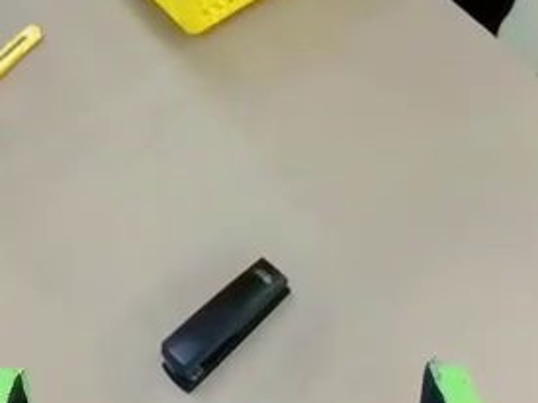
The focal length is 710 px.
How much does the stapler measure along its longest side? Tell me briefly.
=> 5 in.
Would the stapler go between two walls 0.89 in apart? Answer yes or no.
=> No
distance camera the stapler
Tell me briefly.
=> 21 in, roughly.
